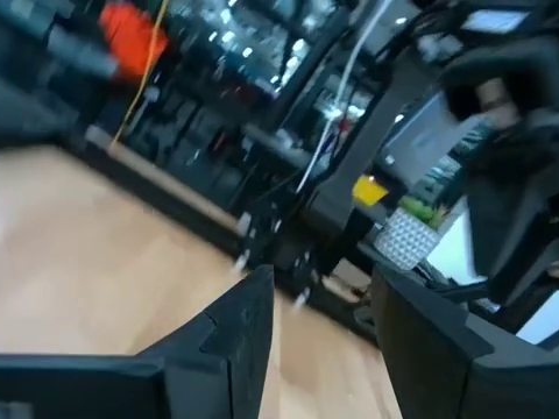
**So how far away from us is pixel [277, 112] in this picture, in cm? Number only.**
108.0

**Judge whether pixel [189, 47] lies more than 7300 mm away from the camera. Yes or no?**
no

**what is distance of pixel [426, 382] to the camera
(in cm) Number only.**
7.2

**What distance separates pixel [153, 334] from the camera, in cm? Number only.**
32.6

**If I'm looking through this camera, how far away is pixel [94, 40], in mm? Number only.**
1917

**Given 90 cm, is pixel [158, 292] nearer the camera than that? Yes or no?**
yes

